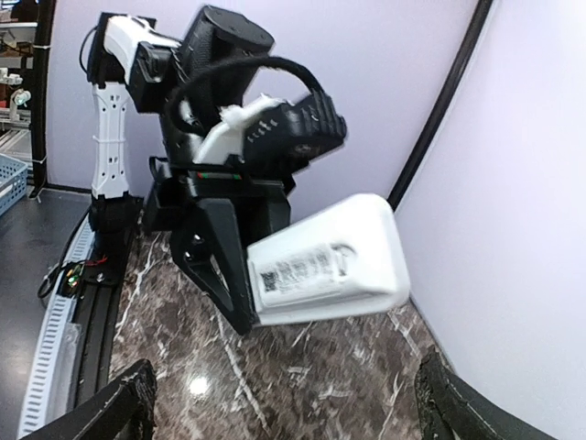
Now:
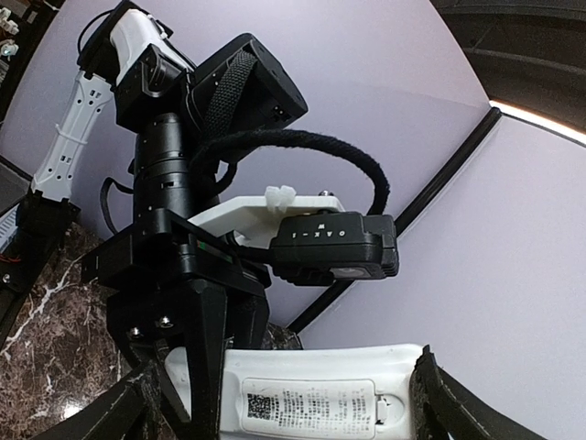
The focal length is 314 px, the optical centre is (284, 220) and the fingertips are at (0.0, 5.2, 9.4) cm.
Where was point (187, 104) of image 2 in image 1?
[181, 77]
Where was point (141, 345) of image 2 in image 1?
[194, 264]
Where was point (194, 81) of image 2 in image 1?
[181, 56]
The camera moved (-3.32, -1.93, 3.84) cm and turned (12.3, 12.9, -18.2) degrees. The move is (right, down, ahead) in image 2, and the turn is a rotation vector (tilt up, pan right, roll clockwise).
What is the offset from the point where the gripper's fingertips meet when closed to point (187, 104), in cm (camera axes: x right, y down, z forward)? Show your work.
Same point in image 1: (181, 77)
Lens distortion: too large to triangulate
Estimated depth ~ 17.4 cm
Right of the camera ~ -5.9 cm
Down from the camera ~ -7.0 cm
From the fingertips = (right, down, depth) - fingertips = (-5.9, -7.0, 17.4) - (0.0, 5.2, 9.4) = (-5.9, -12.2, 8.0) cm
Is that point where the fingertips would close? no
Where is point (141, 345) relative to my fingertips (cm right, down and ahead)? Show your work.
Same point in image 1: (194, 264)
Lens distortion: too large to triangulate
Estimated depth ~ 13.2 cm
Right of the camera ~ -6.9 cm
Down from the camera ~ 6.0 cm
From the fingertips = (right, down, depth) - fingertips = (-6.9, 6.0, 13.2) - (0.0, 5.2, 9.4) = (-6.9, 0.8, 3.8) cm
Is that point where the fingertips would close? no
